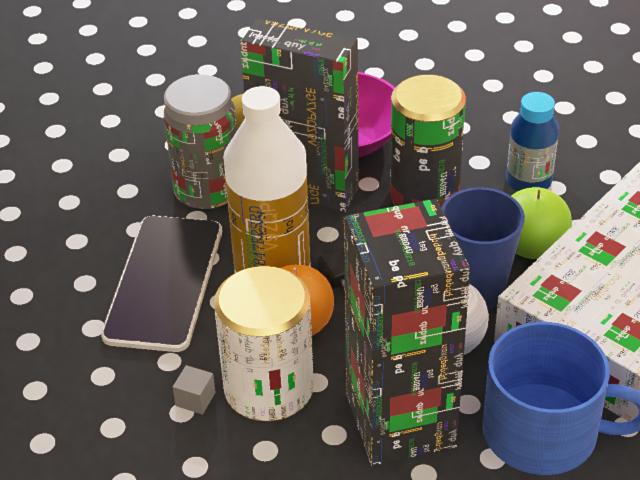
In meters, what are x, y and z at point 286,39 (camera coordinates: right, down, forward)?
(-0.029, -0.175, 1.137)

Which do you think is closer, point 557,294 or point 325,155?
point 557,294

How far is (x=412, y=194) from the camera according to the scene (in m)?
1.203

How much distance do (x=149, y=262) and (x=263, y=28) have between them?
233mm

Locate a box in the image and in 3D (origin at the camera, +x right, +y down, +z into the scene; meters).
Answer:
[312,100], at (-0.007, -0.123, 1.153)

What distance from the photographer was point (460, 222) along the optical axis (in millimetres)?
1129

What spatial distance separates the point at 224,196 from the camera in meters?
1.228

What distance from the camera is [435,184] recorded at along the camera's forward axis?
46.90 inches

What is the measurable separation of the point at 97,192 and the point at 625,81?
0.560 m

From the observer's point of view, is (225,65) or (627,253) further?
(225,65)

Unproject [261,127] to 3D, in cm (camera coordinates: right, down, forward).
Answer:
(-4.7, -9.0, 104.4)

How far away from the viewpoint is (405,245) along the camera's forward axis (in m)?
0.909

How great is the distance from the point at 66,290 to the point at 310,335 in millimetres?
264

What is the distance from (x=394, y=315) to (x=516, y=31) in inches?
24.62

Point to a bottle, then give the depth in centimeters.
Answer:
[266, 187], 106.0 centimeters

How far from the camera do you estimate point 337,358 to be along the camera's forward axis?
1.100 meters

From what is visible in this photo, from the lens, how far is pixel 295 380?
40.42 inches

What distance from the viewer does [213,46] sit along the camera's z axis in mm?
1431

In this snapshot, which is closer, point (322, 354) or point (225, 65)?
point (322, 354)
